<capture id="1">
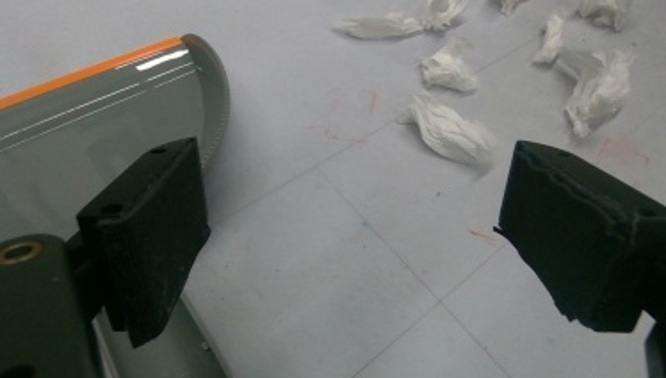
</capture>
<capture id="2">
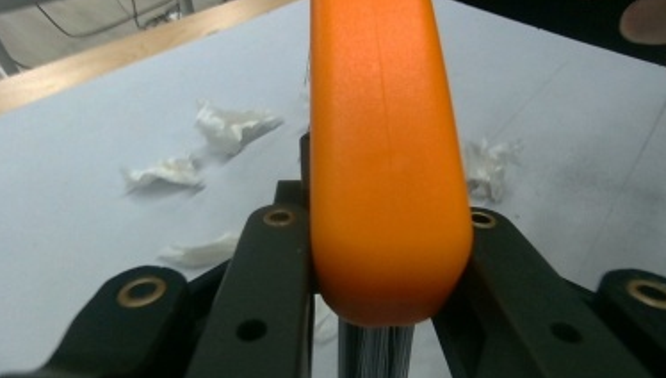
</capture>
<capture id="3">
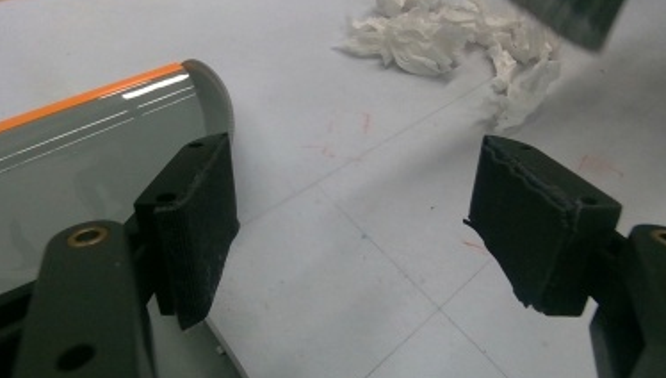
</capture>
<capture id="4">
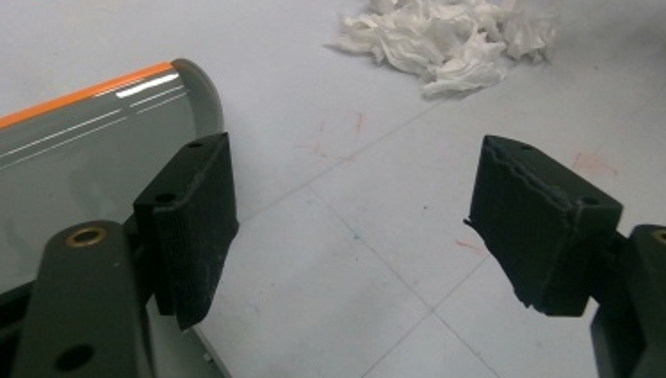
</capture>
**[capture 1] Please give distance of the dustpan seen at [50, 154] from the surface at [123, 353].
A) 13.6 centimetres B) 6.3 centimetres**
A) 13.6 centimetres

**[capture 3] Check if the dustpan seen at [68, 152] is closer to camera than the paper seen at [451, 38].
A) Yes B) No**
A) Yes

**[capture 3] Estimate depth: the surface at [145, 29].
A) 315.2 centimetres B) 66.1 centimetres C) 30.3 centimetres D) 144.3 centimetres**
C) 30.3 centimetres

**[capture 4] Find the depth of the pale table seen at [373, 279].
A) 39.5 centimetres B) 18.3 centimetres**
B) 18.3 centimetres

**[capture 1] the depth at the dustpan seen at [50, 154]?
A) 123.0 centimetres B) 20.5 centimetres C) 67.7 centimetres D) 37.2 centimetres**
B) 20.5 centimetres

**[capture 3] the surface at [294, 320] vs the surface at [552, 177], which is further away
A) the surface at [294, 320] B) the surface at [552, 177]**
A) the surface at [294, 320]

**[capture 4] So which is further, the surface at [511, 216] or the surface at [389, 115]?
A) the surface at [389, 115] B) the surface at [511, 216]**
A) the surface at [389, 115]

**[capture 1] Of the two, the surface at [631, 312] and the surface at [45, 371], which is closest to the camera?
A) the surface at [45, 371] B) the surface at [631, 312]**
A) the surface at [45, 371]

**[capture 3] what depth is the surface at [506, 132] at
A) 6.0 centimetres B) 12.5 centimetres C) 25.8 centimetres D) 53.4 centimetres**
C) 25.8 centimetres

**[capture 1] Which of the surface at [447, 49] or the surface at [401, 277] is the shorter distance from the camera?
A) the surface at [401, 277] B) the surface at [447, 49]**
A) the surface at [401, 277]

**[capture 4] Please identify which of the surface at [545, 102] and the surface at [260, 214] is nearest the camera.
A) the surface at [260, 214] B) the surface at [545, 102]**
A) the surface at [260, 214]

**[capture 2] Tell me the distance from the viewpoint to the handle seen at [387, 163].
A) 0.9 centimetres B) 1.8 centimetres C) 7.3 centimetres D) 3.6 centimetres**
C) 7.3 centimetres

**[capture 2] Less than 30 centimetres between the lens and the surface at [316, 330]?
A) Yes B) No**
A) Yes

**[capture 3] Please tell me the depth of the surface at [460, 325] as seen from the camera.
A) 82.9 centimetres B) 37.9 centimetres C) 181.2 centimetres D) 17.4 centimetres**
D) 17.4 centimetres

